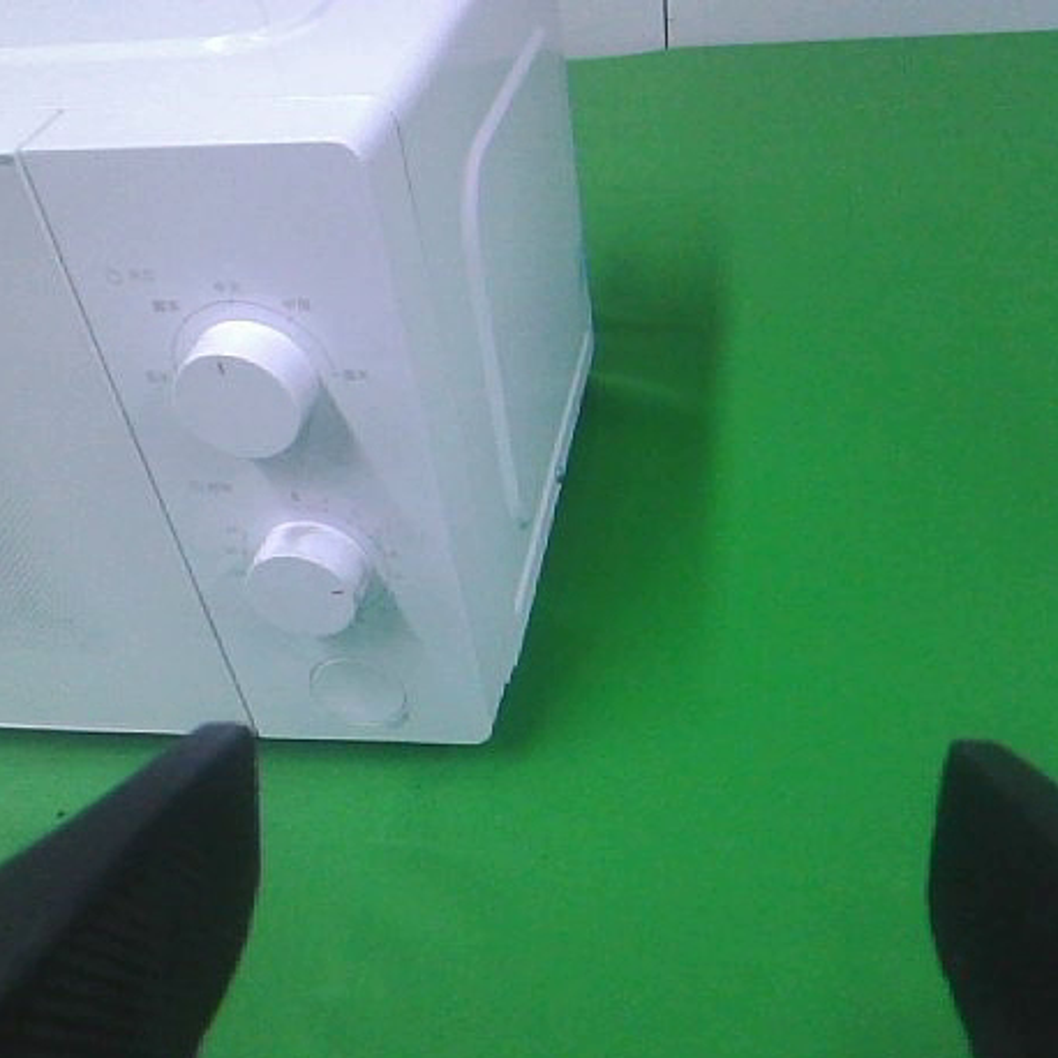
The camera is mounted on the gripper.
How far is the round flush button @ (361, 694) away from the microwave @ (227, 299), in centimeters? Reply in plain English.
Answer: The distance separating the round flush button @ (361, 694) and the microwave @ (227, 299) is roughly 16.0 cm.
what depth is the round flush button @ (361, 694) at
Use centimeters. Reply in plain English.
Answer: The distance between the lens and the round flush button @ (361, 694) is 41.4 cm.
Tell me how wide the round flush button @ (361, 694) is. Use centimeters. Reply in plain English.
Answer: The estimated width of the round flush button @ (361, 694) is 3.7 cm.
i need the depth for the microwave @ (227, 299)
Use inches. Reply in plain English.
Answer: The z-distance from the camera to the microwave @ (227, 299) is 12.3 in.
